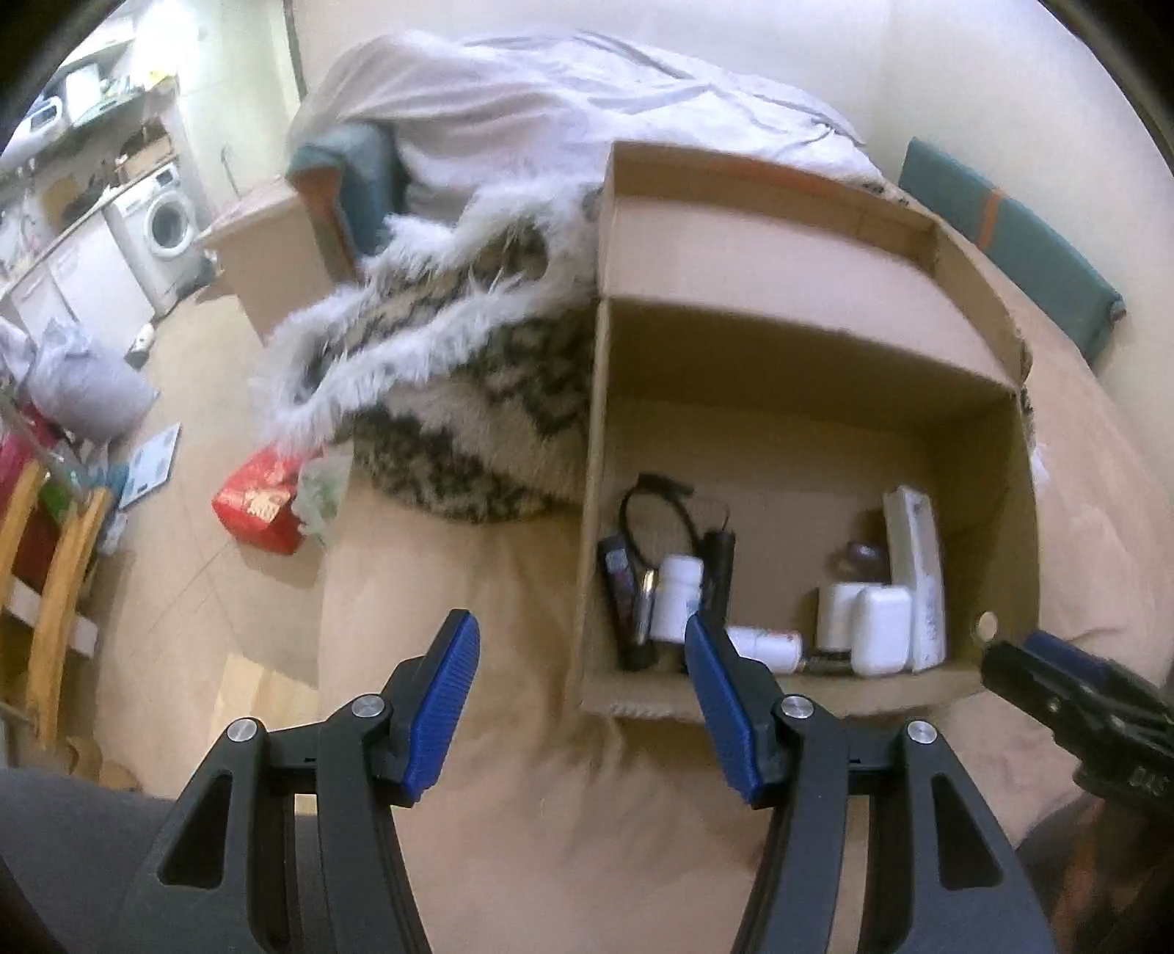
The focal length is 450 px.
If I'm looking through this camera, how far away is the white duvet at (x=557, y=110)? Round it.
14 inches

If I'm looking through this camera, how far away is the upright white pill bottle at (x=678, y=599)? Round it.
9 inches

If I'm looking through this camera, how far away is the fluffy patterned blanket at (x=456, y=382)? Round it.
10 inches

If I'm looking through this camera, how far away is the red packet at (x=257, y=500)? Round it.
29 inches

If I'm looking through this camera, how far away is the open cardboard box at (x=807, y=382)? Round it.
10 inches

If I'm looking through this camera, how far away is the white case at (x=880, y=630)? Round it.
8 inches

